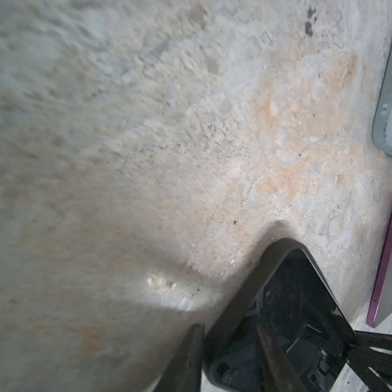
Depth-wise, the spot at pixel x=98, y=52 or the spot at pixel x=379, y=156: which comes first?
the spot at pixel x=98, y=52
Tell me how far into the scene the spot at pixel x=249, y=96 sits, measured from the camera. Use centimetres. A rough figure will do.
approximately 9 cm
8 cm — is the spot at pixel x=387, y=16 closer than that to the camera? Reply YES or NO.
NO
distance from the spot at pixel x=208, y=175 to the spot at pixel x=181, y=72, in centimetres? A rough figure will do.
approximately 3 cm
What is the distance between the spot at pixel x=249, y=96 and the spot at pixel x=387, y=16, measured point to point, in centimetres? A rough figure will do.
approximately 13 cm
